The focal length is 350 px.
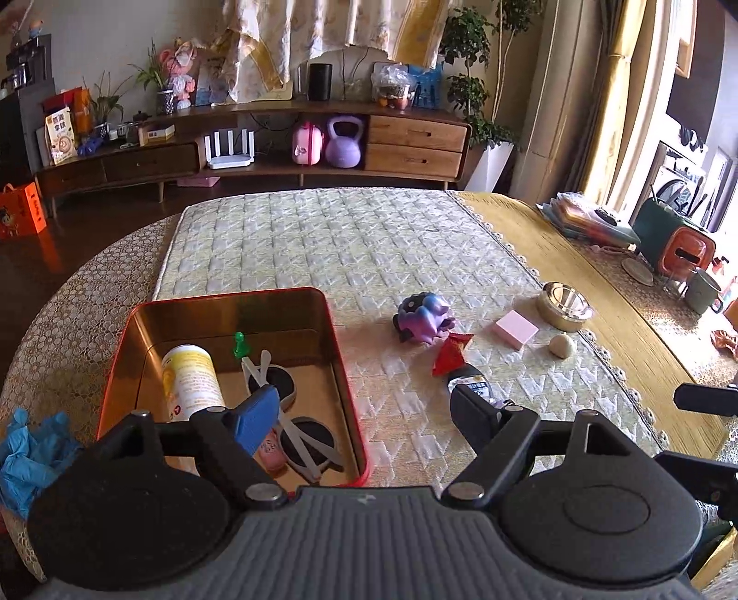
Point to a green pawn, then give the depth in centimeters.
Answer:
(239,345), 29.8 centimeters

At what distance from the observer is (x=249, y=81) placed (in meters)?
1.400

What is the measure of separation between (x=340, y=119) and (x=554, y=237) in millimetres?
1270

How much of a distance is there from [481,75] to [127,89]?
1.962 metres

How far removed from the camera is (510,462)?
0.067 metres

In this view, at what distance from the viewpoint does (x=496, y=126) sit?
1534 millimetres

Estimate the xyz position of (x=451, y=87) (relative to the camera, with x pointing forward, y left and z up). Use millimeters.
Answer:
(1560, -468, 1191)

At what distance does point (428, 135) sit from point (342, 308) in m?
1.447

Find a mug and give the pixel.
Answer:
[701, 291]

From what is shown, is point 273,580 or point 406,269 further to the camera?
point 406,269

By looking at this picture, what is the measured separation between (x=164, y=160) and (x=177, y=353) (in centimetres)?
161.4

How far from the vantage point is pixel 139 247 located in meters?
0.439

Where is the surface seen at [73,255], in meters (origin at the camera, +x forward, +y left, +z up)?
(1.162, 1.350, 0.240)

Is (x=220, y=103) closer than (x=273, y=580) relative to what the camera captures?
No

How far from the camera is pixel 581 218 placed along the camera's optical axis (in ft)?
1.950

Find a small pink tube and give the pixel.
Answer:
(269, 450)

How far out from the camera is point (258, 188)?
1672 millimetres

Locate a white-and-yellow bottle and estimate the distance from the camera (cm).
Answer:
(192,383), 22.2 cm

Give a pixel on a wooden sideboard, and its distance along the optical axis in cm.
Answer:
[277,153], 168.4 cm

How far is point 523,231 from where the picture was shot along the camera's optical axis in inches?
22.91

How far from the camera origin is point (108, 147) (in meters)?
1.327

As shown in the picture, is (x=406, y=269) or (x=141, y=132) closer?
(x=406, y=269)

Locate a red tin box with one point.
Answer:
(346, 399)
